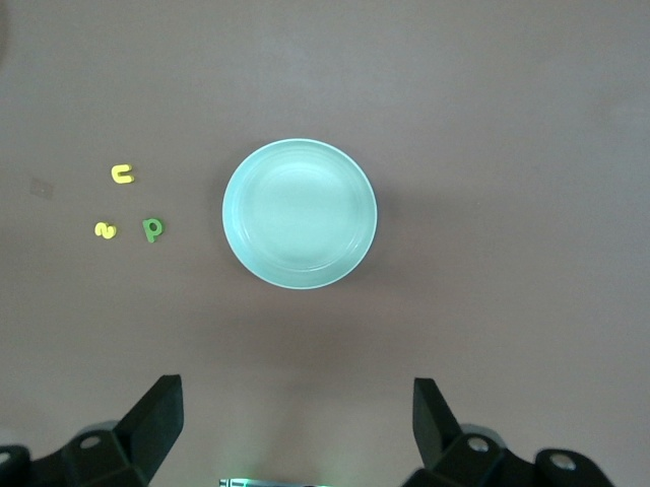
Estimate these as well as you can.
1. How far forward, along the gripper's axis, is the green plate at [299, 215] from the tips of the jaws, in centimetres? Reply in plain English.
The gripper's remaining advance to be level with the green plate at [299, 215] is 37.2cm.
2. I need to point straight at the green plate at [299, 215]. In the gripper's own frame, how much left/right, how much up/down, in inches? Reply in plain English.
The alignment correction needed for the green plate at [299, 215] in the gripper's frame is 0.9in left and 2.2in up.
